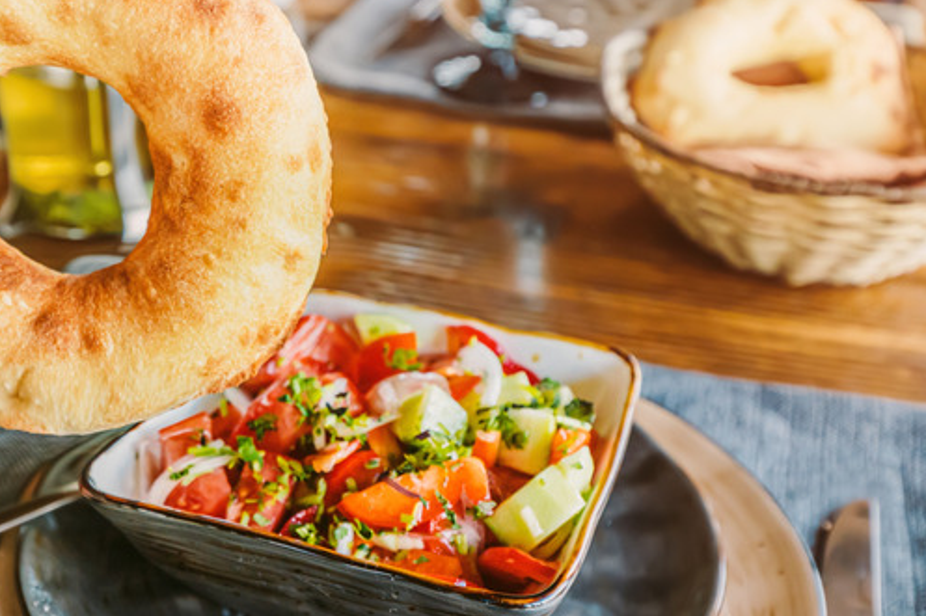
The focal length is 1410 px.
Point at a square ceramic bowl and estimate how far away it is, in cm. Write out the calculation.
Position in the image: (356, 583)
Edge pixels: (166, 572), (617, 468)
Size in the image = sqrt((617 - 166)^2 + (572 - 468)^2) = 463 px
Real size: about 14.7 cm
Depth = focal length * real size / size in the image = 1410 * 14.7 / 463 = 44.8 cm
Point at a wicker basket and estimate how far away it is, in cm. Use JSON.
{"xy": [839, 213], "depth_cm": 62.0}
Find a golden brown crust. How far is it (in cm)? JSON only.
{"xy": [107, 28], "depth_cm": 46.0}
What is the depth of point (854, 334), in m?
0.66
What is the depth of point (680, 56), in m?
0.71
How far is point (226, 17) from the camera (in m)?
0.45
